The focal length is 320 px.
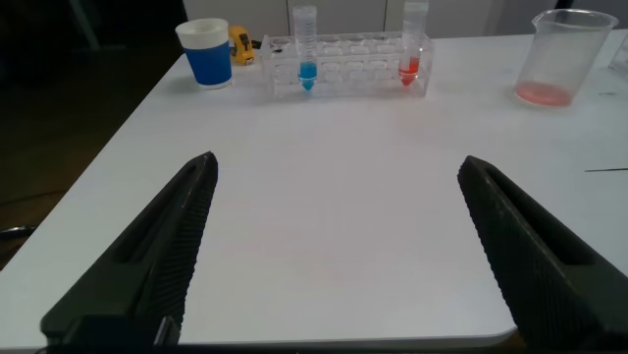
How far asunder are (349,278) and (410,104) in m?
0.292

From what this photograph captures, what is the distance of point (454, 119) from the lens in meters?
0.414

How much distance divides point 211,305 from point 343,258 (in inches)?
4.32

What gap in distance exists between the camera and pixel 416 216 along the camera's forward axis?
29.4 centimetres

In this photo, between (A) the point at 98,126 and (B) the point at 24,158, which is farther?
(A) the point at 98,126

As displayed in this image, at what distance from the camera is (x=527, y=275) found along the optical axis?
78 millimetres

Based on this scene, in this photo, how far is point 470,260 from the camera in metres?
0.257

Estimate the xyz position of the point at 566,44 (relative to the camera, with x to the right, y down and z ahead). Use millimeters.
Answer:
(313, -158, 380)

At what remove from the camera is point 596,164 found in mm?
336

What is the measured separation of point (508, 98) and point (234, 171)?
396 mm

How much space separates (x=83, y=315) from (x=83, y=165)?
190.7 cm

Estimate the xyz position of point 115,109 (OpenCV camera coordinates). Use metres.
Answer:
(-1.245, -0.427, 2.035)

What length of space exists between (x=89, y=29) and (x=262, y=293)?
3.548 m

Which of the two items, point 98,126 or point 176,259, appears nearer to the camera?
point 176,259

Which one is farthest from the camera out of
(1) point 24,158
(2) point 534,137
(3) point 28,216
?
(1) point 24,158

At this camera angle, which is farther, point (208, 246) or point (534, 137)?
point (534, 137)

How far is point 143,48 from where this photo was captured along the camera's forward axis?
2.804 m

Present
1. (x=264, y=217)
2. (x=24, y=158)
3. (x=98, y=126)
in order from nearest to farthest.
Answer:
(x=264, y=217) < (x=24, y=158) < (x=98, y=126)

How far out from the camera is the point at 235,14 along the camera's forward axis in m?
1.188

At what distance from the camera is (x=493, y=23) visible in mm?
1048

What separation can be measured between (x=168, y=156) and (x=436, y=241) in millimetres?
311

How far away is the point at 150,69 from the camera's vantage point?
2473mm

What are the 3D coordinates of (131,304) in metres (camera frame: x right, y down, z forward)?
(-0.035, 0.026, 0.063)
